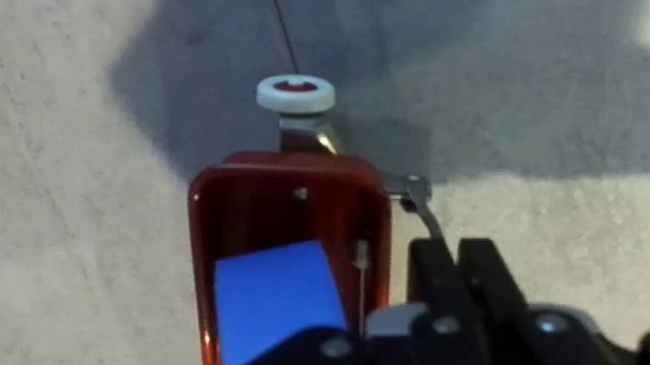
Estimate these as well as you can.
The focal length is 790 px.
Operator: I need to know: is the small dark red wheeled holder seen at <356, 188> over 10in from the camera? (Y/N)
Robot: N
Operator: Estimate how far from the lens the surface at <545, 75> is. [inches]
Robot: 8.3in
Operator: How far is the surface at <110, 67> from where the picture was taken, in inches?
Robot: 10.0in
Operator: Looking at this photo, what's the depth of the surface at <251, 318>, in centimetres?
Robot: 15.5cm
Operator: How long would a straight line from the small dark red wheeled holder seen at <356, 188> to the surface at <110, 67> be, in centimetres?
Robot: 11.6cm
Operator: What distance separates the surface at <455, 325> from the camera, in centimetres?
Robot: 12.7cm
